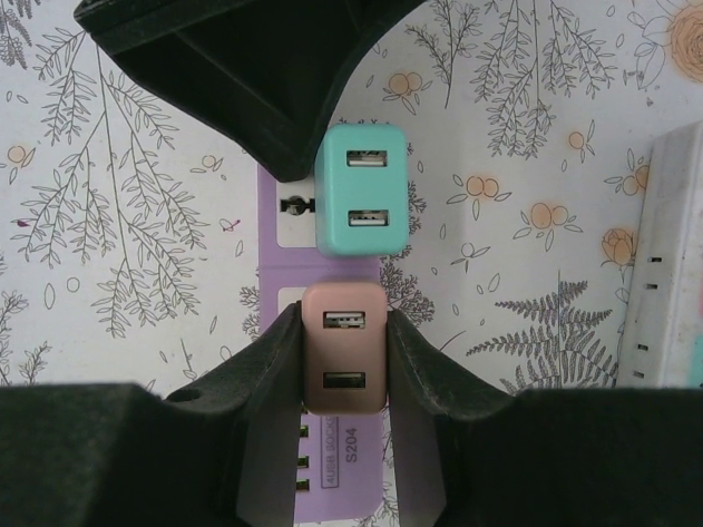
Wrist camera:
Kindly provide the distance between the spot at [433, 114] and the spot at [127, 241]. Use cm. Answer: approx. 16 cm
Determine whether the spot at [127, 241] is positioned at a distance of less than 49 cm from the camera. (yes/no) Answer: yes
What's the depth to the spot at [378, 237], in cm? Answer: approx. 13 cm
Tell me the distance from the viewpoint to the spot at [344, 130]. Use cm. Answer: approx. 13 cm
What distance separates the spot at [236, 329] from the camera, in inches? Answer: approx. 8 in
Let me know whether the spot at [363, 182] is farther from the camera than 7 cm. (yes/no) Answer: yes
